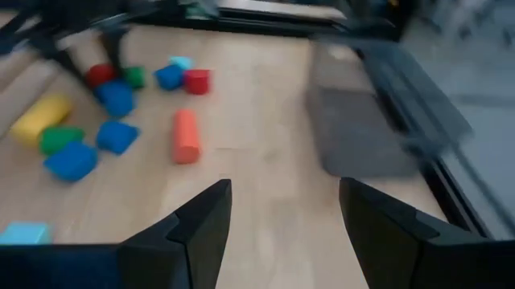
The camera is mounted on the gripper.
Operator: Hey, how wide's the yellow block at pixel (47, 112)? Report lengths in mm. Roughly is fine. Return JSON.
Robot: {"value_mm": 28}
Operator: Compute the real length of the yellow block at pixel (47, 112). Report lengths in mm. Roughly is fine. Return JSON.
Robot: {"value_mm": 66}
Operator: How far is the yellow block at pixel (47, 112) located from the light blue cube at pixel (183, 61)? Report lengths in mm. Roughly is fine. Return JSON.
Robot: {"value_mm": 176}
